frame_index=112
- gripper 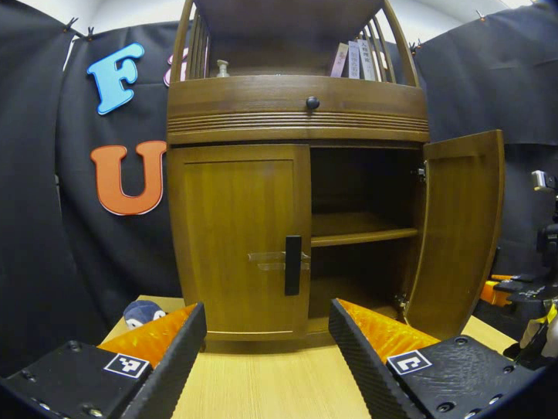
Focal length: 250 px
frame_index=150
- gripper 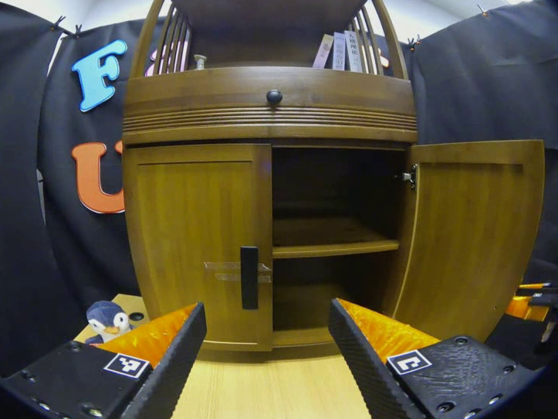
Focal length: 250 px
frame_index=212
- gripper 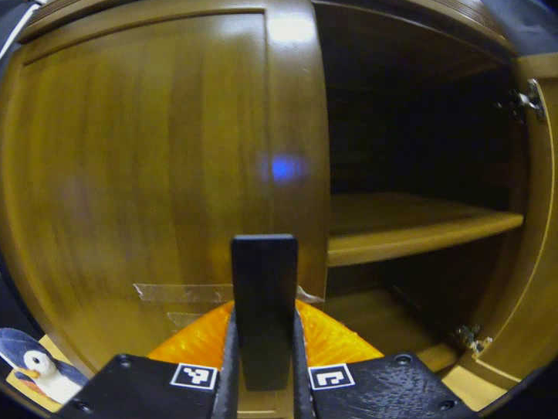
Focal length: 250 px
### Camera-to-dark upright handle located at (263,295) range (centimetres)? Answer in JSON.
{"result_cm": 11.4}

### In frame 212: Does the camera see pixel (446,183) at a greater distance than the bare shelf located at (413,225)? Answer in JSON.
{"result": true}

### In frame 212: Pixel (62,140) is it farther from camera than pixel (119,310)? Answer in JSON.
{"result": false}

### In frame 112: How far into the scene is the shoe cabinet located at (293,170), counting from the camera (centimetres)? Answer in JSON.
{"result_cm": 45.6}

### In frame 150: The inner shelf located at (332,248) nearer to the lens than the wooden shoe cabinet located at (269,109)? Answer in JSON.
{"result": false}

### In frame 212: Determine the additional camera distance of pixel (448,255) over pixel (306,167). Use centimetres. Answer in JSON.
{"result_cm": 19.4}

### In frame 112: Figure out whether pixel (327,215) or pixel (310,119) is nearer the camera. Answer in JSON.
{"result": "pixel (310,119)"}

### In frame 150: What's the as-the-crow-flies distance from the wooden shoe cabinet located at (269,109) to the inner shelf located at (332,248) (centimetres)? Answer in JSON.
{"result_cm": 30.0}

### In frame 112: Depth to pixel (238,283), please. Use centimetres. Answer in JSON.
{"result_cm": 49.7}

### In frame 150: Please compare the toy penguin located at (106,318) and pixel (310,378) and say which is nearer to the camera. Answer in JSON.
{"result": "toy penguin located at (106,318)"}

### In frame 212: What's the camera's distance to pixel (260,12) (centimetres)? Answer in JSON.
{"result_cm": 10.8}

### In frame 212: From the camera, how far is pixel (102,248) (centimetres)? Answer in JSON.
{"result_cm": 12.9}

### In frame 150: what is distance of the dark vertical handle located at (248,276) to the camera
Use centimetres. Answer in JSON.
{"result_cm": 41.9}

